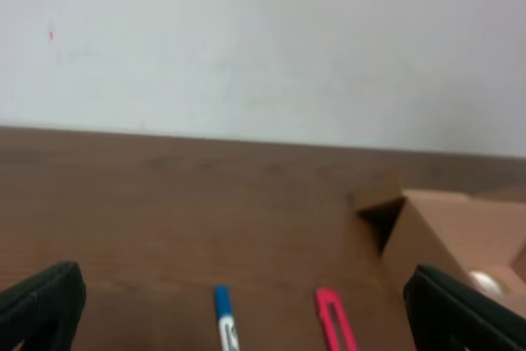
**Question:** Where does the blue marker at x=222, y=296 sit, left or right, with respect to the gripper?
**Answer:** Left

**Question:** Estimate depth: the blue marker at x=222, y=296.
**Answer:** Approximately 13.9 inches

